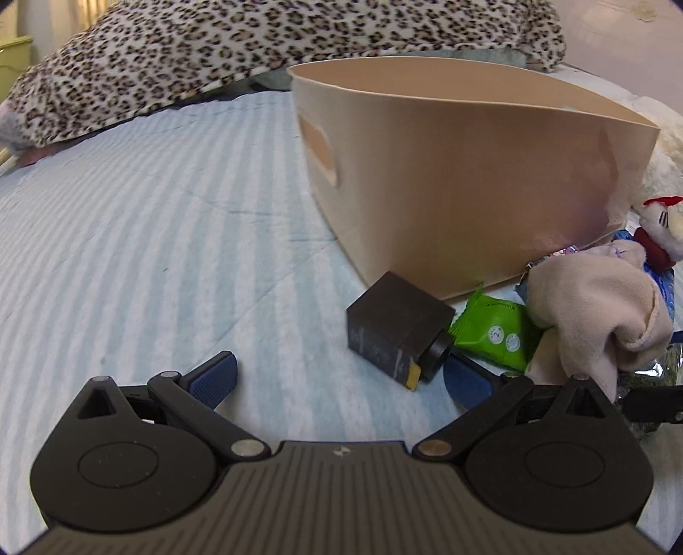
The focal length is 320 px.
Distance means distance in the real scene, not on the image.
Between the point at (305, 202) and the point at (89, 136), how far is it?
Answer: 0.623 m.
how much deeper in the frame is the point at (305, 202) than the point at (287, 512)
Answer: 0.217 m.
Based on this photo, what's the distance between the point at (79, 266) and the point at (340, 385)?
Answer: 0.247 m.
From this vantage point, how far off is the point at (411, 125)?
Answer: 0.099 m.
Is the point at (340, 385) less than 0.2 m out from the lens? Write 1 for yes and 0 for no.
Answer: 1
